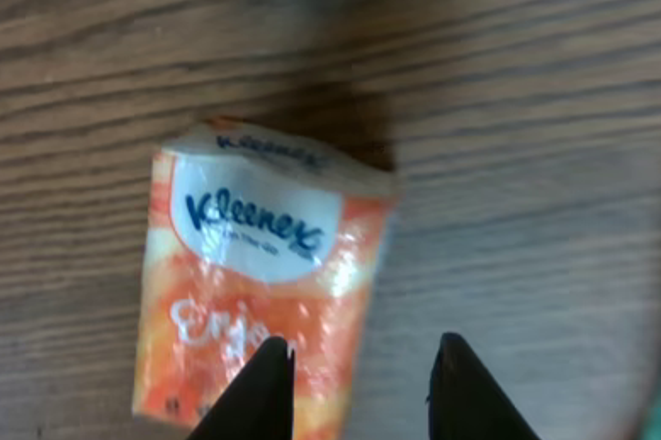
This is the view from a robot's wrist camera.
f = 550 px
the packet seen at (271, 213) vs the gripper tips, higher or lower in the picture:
higher
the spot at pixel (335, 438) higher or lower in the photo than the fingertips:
lower
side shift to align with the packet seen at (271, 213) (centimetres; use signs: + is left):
+1.6
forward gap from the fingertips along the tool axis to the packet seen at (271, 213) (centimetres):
2.8
